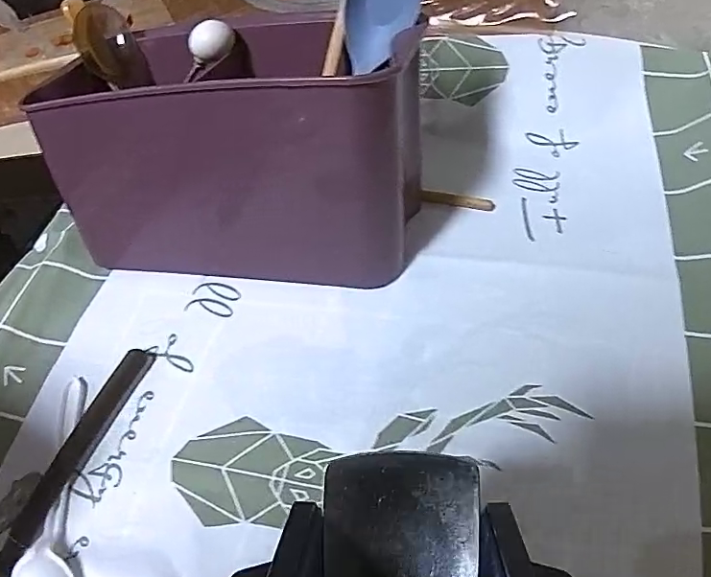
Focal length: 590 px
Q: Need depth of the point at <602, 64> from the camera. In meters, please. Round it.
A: approx. 0.33 m
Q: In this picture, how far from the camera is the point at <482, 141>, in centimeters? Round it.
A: approx. 36 cm
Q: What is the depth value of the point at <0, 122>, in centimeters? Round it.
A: approx. 51 cm
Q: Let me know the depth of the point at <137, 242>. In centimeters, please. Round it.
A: approx. 29 cm
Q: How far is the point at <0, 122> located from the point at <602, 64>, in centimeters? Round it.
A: approx. 54 cm
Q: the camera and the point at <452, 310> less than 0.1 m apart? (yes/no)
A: no
